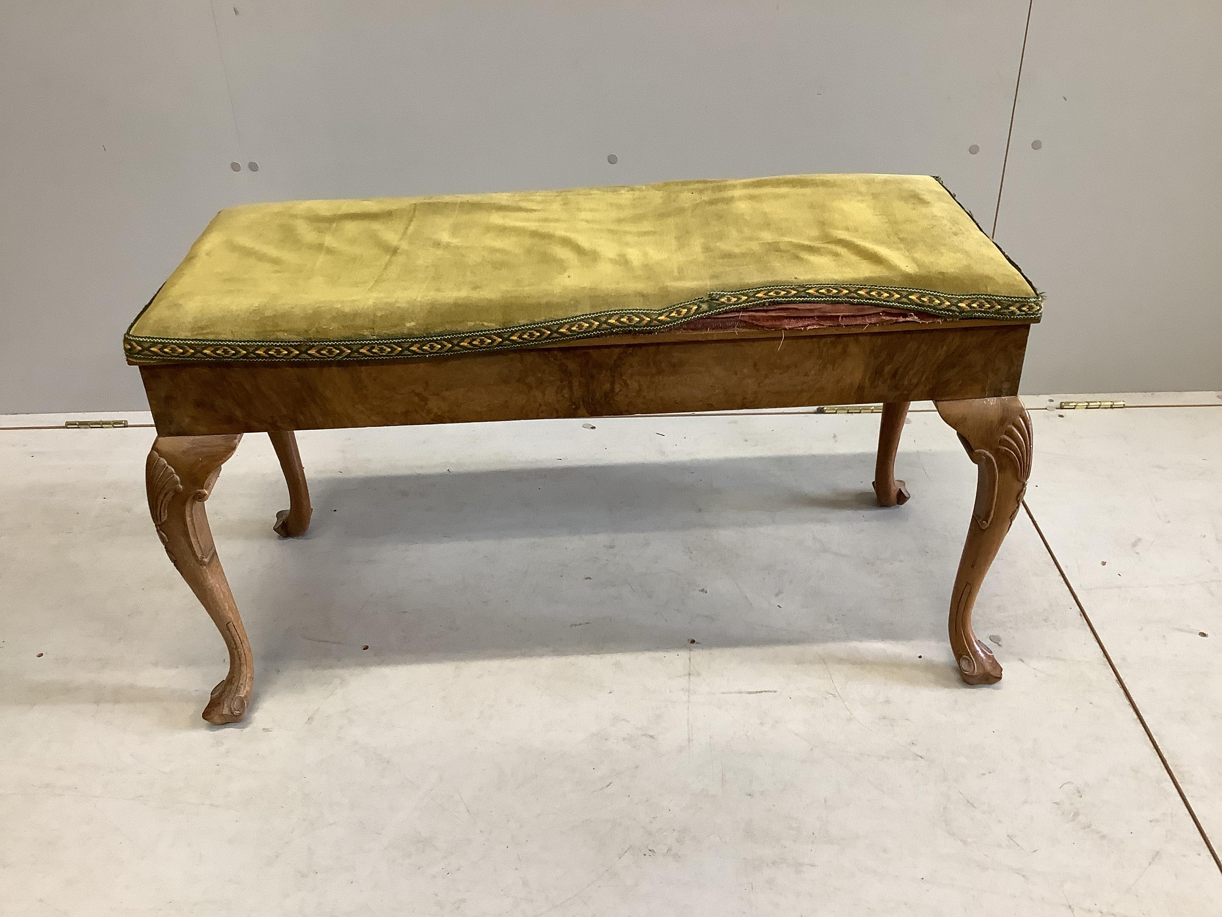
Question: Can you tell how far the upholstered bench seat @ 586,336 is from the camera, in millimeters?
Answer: ~1291 millimeters

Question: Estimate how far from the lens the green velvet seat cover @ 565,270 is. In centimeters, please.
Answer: ~134.2 centimeters

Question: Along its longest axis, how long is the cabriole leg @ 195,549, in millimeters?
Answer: ~310 millimeters

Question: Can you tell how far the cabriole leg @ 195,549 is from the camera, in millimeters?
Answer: ~1394 millimeters

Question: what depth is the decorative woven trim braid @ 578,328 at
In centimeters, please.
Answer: ~128.5 centimeters

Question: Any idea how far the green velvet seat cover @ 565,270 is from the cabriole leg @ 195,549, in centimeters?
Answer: ~49.9 centimeters

